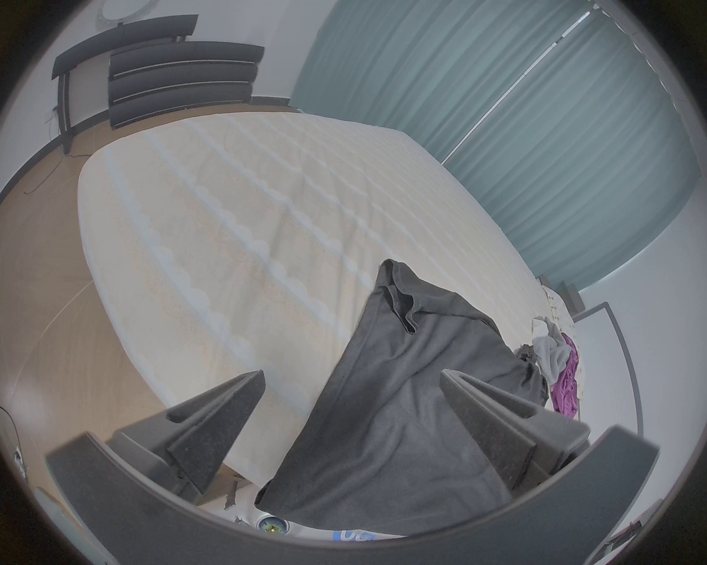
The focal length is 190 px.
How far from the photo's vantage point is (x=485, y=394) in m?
0.061

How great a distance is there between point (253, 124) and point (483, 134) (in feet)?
4.987

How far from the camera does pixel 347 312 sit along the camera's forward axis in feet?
0.648

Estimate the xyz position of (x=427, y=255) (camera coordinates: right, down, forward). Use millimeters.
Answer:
(136, -49, 335)

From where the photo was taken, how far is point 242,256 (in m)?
0.168

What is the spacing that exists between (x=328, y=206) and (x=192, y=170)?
7.68 inches

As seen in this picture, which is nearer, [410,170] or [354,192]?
[354,192]

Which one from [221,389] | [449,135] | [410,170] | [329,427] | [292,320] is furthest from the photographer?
[449,135]

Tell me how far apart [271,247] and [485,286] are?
0.477 metres

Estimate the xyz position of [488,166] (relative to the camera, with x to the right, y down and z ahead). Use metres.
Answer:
(1.007, -0.864, 1.090)

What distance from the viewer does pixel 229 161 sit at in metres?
0.215

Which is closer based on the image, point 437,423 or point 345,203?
point 437,423

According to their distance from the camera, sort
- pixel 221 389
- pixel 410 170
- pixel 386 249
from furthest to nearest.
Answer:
1. pixel 410 170
2. pixel 386 249
3. pixel 221 389

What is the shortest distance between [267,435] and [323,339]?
9.5 centimetres

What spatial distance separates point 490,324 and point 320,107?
2175mm

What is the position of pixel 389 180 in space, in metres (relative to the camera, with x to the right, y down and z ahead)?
(0.088, -0.248, 0.427)

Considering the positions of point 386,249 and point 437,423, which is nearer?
point 437,423

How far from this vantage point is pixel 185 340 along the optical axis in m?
0.115

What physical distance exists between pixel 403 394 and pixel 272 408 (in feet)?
0.398

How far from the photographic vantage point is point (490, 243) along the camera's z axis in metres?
0.661

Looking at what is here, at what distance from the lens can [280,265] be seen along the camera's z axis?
0.185m

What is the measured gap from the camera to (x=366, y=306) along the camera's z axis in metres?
0.208

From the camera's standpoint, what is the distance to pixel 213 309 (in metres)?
0.136
